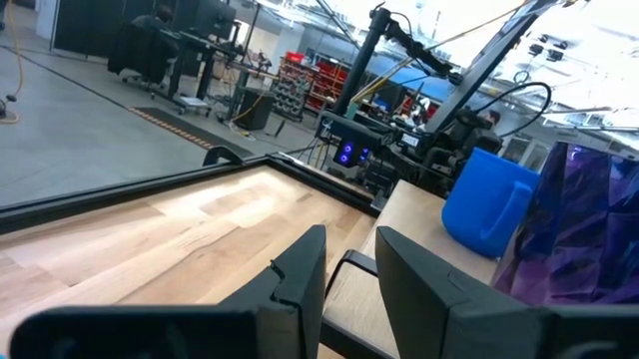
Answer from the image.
Operator: The point at (403, 341) — depth?
Robot: 0.083m.
Operator: The point at (96, 204) is how far from the camera?
Robot: 0.413m.
Operator: I need the depth offset of the point at (112, 30) relative to the point at (83, 80), please.
Robot: 0.718m.
Operator: Tell me the distance from the camera to the point at (122, 27).
Robot: 4.261m.
Operator: So how far away from us is the point at (284, 195) in this picture?
Robot: 0.776m.
Operator: How far away does the point at (351, 228) sit from the point where this was shot?
Robot: 0.755m.
Operator: Estimate the distance that separates the point at (122, 27) and the point at (351, 228).
Robot: 4.952m.
